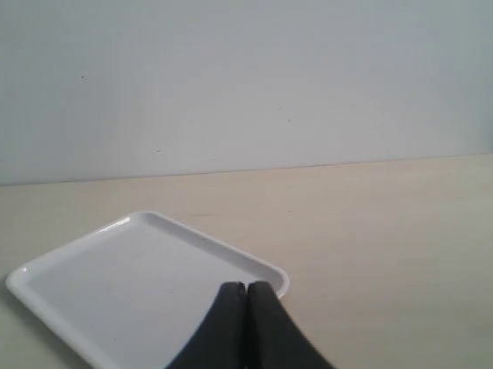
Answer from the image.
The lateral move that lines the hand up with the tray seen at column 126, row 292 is 0.12 metres left.
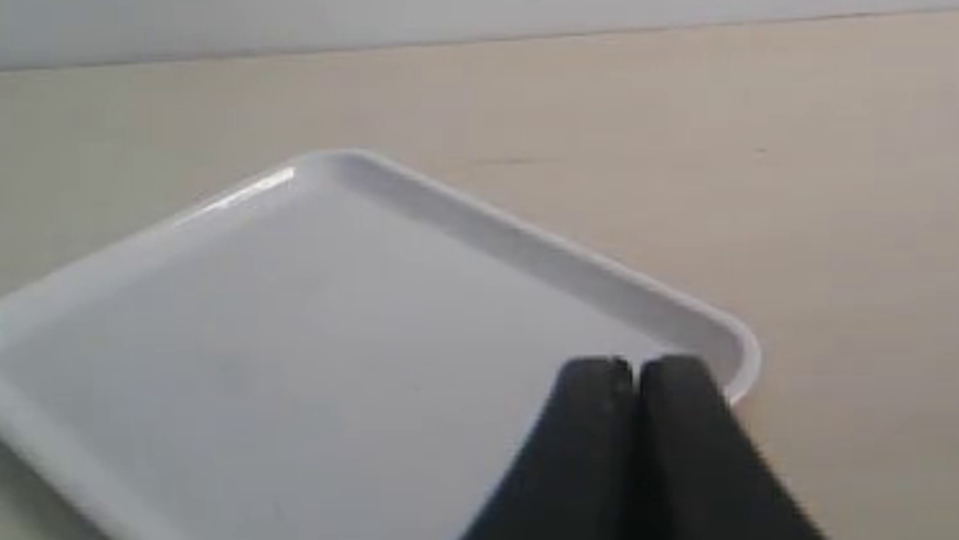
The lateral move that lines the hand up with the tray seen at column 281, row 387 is 0.12 metres left.
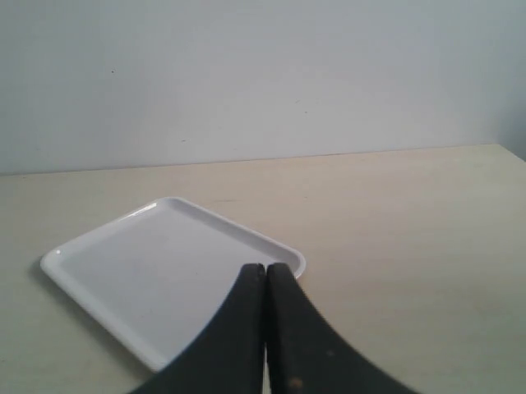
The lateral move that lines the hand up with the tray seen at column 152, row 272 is 0.12 metres left.
